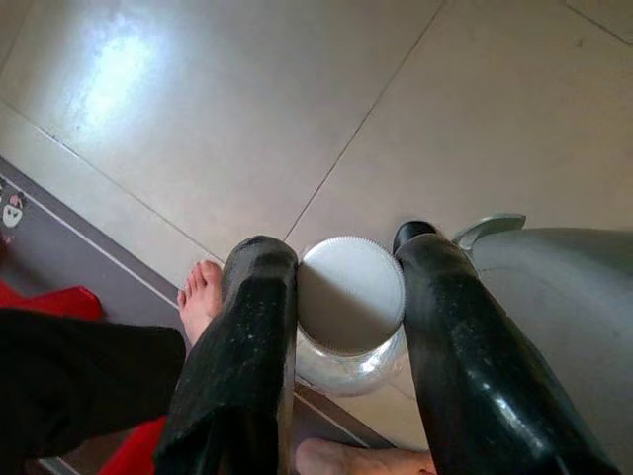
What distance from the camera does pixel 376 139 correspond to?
2.000 feet

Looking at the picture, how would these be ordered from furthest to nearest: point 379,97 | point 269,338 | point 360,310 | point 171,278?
point 171,278
point 379,97
point 360,310
point 269,338

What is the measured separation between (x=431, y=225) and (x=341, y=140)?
189 mm

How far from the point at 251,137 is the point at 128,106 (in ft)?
0.759

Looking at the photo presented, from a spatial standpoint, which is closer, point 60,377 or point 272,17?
point 60,377

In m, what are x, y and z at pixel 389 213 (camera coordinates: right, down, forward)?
(0.103, -0.036, 0.610)

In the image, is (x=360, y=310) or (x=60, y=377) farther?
(x=60, y=377)

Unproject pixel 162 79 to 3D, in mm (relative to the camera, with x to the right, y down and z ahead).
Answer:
(-265, -263, 665)

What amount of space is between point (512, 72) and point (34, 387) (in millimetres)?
664

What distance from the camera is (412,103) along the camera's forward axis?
59.6 cm

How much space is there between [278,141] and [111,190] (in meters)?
0.321

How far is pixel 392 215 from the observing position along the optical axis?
0.610 m

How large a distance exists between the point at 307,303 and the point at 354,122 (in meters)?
0.560

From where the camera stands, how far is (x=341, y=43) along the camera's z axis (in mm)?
604

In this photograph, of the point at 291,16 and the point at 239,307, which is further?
the point at 291,16

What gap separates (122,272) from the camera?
28.60 inches

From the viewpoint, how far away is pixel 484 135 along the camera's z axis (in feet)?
1.908

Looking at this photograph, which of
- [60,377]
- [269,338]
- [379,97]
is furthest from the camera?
[379,97]

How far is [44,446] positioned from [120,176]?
1.595ft

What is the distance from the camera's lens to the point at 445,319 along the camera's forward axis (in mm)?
67

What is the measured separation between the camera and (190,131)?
2.183 feet

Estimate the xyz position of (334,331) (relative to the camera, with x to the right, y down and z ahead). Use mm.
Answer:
(3, 21, 89)

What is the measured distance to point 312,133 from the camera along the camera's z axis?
2.056 ft
